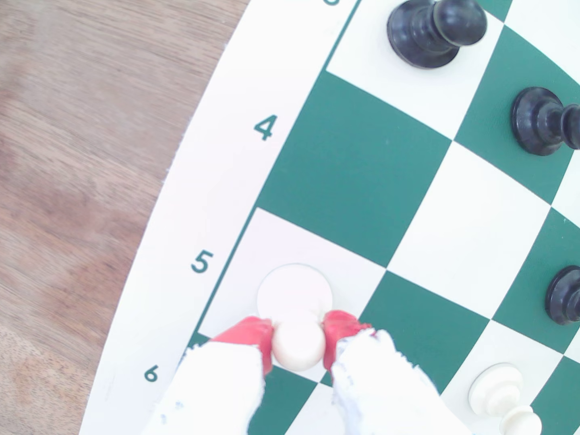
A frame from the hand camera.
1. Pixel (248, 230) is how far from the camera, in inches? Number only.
4.8
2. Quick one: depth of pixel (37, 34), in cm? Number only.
11.0
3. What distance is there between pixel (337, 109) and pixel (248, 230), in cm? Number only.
3.7
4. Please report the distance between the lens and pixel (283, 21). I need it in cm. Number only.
11.1
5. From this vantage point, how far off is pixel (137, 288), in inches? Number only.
4.9
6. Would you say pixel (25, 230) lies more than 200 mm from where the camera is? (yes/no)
No
